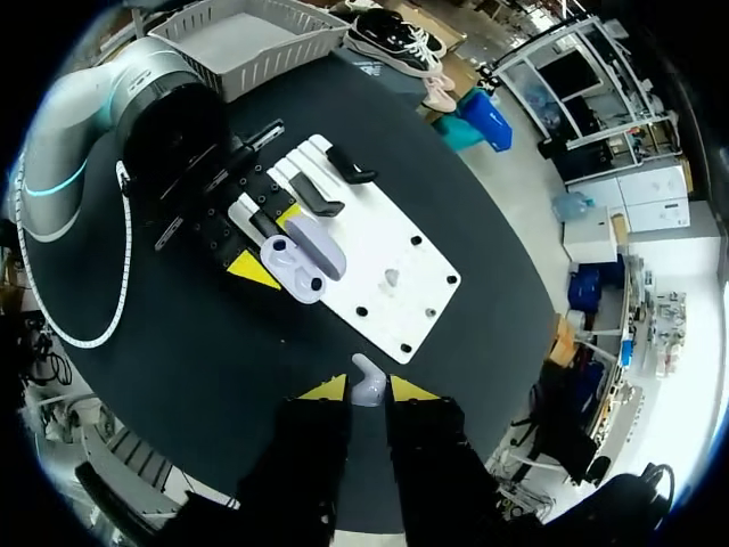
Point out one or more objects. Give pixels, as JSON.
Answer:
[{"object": "loose earbud", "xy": [368, 389]}]

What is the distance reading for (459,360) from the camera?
0.359m

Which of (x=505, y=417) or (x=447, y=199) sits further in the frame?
(x=505, y=417)

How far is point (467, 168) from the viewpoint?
1.245ft

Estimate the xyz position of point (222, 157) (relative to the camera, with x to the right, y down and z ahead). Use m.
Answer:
(-0.096, -0.084, 0.120)

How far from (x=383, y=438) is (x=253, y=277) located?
0.303 m

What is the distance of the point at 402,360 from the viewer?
1.023 feet

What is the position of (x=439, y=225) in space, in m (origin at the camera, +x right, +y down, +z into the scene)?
(0.105, -0.093, 0.345)

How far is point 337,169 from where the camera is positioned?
26.9 centimetres

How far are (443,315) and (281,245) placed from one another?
0.884 ft

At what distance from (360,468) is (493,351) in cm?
31.0

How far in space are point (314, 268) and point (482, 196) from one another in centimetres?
37.7

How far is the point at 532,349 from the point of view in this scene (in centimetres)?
44.9

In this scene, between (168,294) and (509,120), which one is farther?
(509,120)

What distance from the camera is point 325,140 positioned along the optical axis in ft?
0.901

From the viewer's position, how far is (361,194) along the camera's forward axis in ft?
0.959

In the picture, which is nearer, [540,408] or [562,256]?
[540,408]

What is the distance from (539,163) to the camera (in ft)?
6.082
